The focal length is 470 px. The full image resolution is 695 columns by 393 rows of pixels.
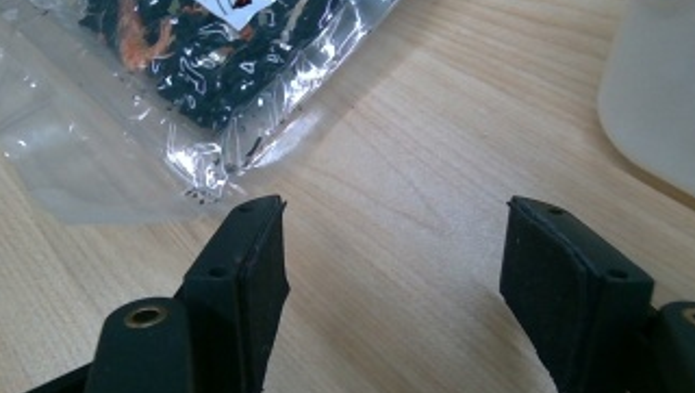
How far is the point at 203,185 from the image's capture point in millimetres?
146

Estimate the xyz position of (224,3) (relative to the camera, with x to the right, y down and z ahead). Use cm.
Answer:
(-4.2, -6.6, 16.4)

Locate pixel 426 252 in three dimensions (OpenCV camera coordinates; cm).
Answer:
(2.2, 1.6, 12.9)

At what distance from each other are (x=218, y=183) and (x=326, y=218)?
36 mm

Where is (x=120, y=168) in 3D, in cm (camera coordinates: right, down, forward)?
(-7.5, -0.9, 15.6)

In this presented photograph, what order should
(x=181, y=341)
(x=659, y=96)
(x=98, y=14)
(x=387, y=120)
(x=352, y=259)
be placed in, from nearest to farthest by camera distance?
(x=181, y=341), (x=659, y=96), (x=352, y=259), (x=387, y=120), (x=98, y=14)

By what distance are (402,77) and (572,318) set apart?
107 mm

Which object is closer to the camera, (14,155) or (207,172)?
(207,172)

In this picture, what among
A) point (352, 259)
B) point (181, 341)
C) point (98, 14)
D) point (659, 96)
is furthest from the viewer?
point (98, 14)

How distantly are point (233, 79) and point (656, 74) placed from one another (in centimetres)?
11.6

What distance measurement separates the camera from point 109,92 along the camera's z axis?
166mm

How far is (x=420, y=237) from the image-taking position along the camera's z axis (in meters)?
0.132

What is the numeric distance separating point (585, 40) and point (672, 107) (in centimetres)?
6.1

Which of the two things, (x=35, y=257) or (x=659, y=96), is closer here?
(x=659, y=96)

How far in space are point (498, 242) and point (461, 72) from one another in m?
0.061

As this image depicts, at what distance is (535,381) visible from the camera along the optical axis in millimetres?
110

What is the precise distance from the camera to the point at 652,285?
6.7 cm

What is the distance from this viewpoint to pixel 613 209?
0.127m

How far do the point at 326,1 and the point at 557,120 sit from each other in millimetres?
84

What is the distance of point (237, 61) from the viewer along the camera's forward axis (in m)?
0.155

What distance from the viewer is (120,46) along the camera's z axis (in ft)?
0.560

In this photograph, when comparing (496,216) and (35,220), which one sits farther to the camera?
(35,220)

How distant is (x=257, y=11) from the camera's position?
161 mm
